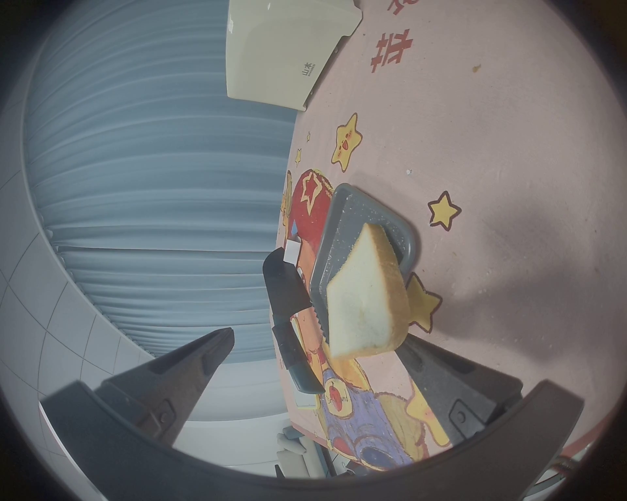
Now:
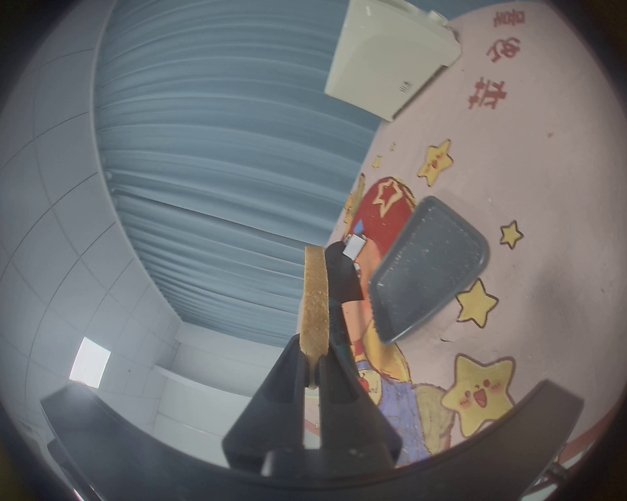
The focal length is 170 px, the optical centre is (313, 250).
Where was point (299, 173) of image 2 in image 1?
[234, 183]
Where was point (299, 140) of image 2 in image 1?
[226, 149]
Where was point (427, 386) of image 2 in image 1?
[388, 395]
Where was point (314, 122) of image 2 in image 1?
[238, 127]
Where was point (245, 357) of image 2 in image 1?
[239, 380]
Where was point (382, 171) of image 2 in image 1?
[303, 165]
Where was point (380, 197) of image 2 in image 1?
[305, 193]
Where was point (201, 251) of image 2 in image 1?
[158, 288]
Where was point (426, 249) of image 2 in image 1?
[351, 245]
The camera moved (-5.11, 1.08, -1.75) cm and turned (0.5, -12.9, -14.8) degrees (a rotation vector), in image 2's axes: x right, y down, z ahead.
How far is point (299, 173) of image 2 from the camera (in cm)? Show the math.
Match in image 1: (234, 183)
Lens distortion: too large to triangulate
Depth by eye: about 91.8 cm
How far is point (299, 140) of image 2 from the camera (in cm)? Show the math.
Match in image 1: (226, 149)
Lens distortion: too large to triangulate
Depth by eye: about 79.2 cm
